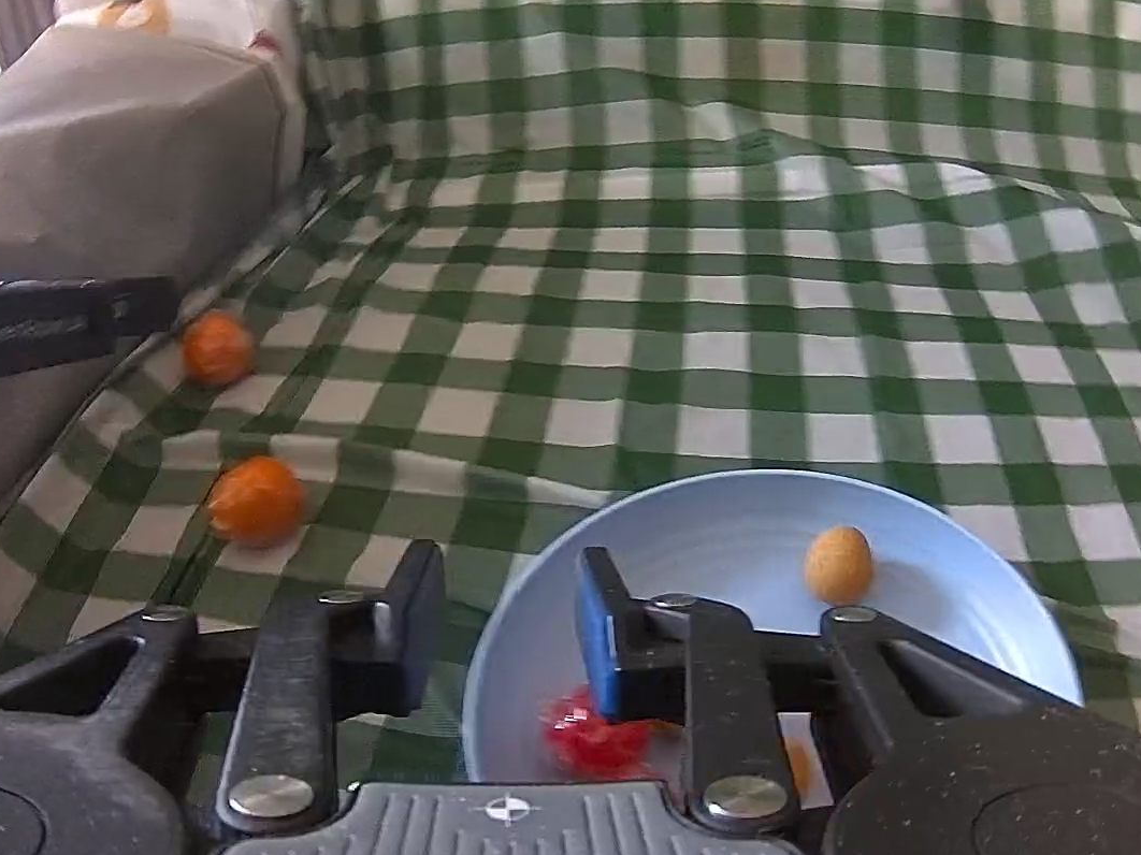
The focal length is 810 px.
Input: how wide would u say the orange fruit at x=258, y=495 is
Output: ~3.8 cm
Input: Find the depth of the checked cloth at x=842, y=68.
Output: ~52.2 cm
Input: the depth at the red fruit at x=592, y=747?
Output: ~21.1 cm
Input: what's the real distance the red fruit at x=592, y=747 to the orange fruit at x=258, y=495
Output: ~16.9 cm
